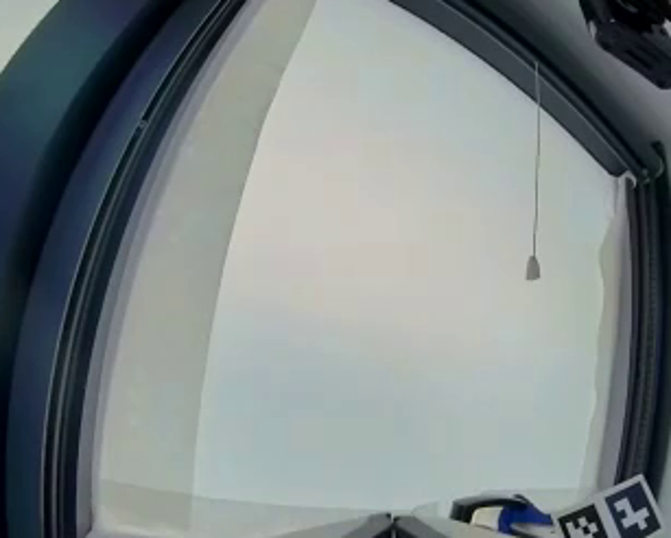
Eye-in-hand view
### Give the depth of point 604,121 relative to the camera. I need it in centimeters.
Somewhere near 49.3 cm.

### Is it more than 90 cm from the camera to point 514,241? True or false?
False.

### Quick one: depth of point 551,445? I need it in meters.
Estimated at 0.397 m.

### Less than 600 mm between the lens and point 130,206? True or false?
True.

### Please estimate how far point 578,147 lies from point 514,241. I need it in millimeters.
Straight line: 347 mm.

